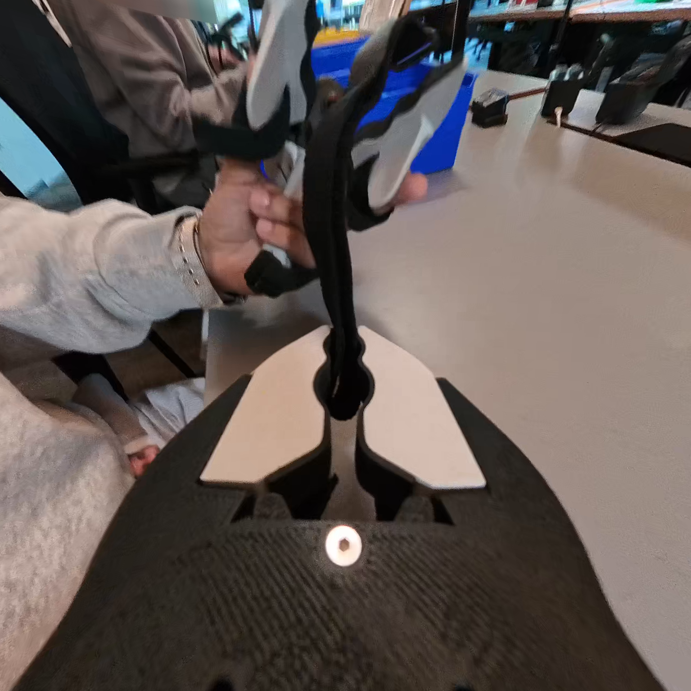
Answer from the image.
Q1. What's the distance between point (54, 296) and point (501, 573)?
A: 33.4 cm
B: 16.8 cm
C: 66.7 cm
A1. A

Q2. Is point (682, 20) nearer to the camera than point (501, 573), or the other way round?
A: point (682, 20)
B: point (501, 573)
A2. B

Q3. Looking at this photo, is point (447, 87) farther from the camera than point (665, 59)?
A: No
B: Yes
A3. A

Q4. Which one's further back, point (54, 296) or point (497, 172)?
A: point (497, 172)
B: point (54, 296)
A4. A

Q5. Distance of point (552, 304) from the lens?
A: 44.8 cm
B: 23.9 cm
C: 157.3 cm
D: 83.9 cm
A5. B

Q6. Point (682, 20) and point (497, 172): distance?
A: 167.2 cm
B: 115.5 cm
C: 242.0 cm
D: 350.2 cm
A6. A

